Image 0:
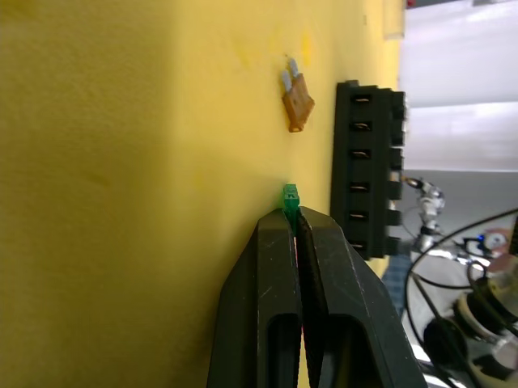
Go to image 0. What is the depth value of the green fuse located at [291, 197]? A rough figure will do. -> Around 101 mm.
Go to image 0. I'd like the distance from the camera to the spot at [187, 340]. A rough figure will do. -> Around 70 mm.
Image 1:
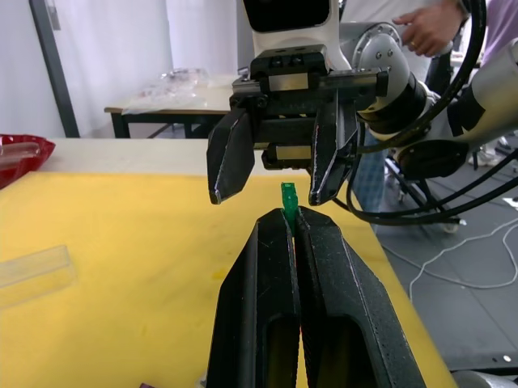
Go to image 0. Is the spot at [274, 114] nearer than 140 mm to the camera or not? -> Yes.
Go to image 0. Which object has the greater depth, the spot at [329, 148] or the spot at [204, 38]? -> The spot at [329, 148].
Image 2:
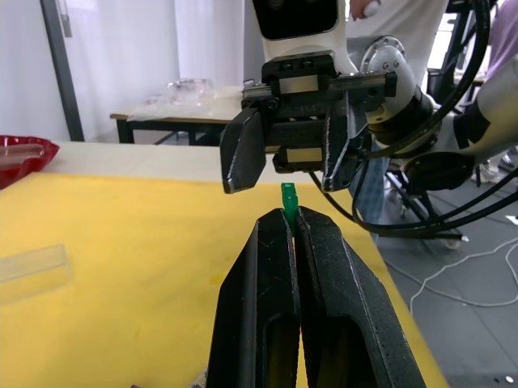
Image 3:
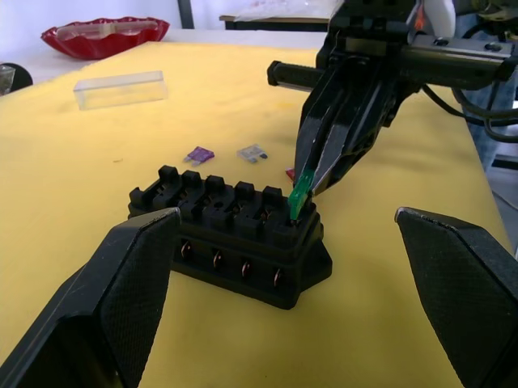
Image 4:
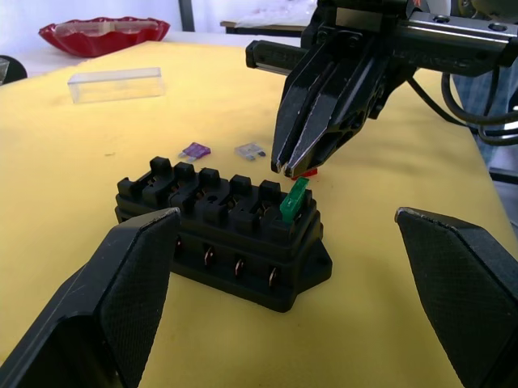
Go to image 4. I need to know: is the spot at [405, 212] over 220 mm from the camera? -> No.
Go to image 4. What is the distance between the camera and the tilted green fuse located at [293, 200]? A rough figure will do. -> Around 124 mm.
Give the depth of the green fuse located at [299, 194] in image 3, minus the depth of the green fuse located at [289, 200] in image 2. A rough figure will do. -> 29 mm.
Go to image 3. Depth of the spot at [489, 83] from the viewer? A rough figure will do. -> Around 133 mm.
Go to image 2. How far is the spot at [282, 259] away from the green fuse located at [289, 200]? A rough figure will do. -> Around 33 mm.
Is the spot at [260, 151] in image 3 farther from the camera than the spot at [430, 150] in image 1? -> No.
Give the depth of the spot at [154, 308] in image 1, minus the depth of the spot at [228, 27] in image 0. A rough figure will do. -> 181 mm.
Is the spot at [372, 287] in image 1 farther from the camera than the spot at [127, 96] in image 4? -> No.
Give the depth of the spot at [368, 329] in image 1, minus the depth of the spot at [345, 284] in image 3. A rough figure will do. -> -79 mm.
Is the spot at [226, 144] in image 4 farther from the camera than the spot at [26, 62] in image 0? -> Yes.
